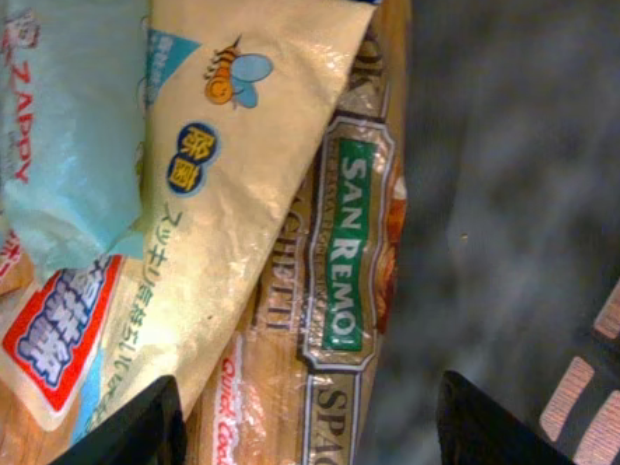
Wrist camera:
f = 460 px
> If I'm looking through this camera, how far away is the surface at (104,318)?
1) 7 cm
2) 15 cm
2
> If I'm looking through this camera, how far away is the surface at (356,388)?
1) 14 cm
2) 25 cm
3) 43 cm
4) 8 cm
1
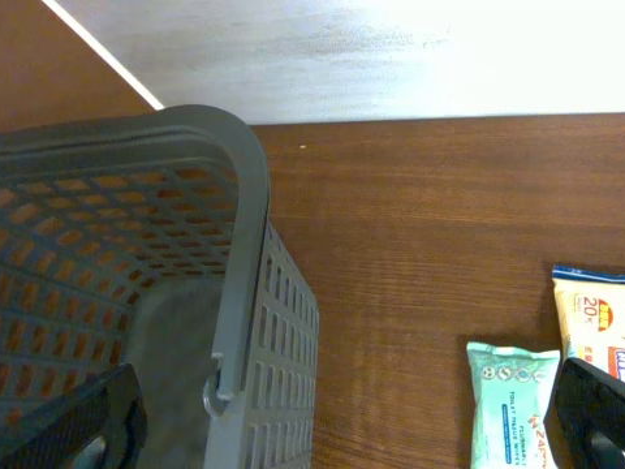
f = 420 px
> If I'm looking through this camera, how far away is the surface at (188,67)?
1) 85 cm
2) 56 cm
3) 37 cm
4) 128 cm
2
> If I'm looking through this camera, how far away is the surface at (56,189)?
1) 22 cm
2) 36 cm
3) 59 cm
2
